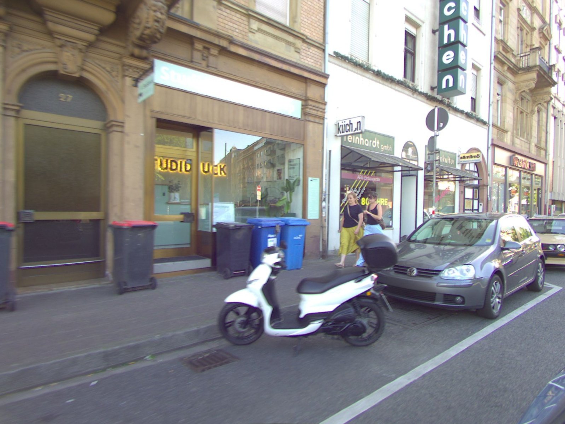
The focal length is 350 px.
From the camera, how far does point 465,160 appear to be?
47.2ft

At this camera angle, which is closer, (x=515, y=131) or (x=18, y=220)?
(x=18, y=220)

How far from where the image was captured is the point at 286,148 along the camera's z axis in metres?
9.18

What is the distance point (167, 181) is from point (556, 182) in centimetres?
2867

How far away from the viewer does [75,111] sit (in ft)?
18.6

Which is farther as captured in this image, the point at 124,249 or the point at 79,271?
the point at 79,271

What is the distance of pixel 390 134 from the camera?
11062 millimetres

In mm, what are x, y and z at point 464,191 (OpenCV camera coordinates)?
(7693, -843, 14863)

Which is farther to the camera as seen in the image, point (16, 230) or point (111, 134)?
point (111, 134)

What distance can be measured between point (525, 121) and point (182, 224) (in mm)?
21312

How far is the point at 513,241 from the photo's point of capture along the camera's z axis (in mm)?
5456

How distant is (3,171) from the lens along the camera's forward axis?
479 cm

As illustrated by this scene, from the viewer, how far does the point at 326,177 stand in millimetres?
8958

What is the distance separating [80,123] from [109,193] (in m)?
1.19

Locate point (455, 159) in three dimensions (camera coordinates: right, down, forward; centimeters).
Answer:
(699, -204, 1423)

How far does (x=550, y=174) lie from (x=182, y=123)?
85.8 ft

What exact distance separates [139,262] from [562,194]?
100 ft

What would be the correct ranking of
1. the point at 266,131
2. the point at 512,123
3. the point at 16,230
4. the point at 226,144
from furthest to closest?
the point at 512,123
the point at 226,144
the point at 266,131
the point at 16,230

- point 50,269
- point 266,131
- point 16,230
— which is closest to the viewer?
point 16,230

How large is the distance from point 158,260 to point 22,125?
290 cm

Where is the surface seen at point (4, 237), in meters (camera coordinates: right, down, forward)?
(-3.39, 0.30, 4.24)

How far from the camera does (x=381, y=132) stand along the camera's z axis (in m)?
10.8

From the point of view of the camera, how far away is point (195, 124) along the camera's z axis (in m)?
7.09
